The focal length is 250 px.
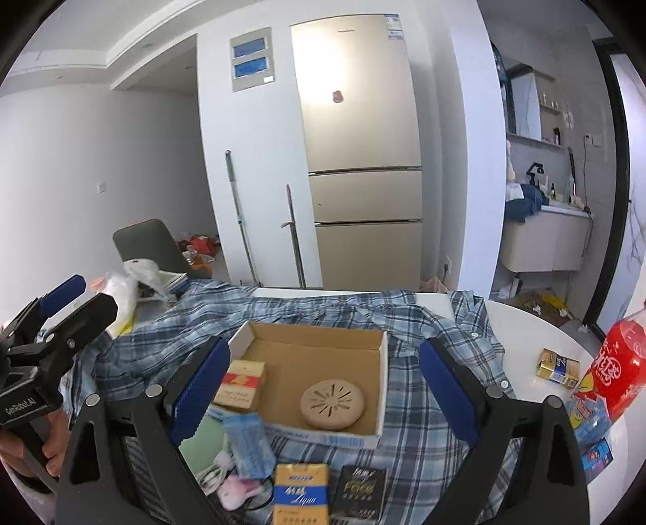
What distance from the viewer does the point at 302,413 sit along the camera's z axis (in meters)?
0.274

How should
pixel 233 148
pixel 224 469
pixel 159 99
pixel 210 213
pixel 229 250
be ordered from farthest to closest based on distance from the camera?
pixel 210 213, pixel 159 99, pixel 229 250, pixel 233 148, pixel 224 469

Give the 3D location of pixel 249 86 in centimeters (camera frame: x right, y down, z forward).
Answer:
(-50.9, -129.2, 134.2)

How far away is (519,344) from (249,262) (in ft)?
6.201

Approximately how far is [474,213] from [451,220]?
0.256 metres

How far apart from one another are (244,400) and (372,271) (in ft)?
3.394

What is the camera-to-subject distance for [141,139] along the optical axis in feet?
6.637

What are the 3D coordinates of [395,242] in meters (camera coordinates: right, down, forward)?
(0.351, -0.133, 1.153)

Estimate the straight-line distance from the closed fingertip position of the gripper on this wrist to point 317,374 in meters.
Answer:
0.254

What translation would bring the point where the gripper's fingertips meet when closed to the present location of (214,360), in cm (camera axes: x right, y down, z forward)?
(-4.6, 0.1, -3.8)

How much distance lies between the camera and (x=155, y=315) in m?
0.473

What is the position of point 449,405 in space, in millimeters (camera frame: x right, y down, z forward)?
(48, 51, 74)

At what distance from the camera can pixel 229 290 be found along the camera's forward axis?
57.9 cm

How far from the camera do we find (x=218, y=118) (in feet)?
4.858

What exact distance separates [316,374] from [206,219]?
139.20 inches

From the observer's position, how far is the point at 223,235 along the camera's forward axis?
1891mm

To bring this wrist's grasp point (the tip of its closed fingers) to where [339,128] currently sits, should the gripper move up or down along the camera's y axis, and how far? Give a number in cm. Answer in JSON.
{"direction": "up", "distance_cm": 66.7}

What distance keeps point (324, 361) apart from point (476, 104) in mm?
1295

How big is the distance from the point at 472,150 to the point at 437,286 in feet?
2.850

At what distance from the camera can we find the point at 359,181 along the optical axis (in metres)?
1.070

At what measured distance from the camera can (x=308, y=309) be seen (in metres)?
0.499

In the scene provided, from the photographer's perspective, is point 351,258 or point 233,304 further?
point 351,258

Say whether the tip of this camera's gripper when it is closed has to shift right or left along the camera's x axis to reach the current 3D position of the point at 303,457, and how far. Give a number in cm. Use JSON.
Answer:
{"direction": "left", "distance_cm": 2.3}

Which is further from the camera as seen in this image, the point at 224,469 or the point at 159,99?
the point at 159,99

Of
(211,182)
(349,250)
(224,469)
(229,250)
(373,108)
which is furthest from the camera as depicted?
(229,250)

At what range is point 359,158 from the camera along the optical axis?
1024mm

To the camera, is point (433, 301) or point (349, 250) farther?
point (349, 250)
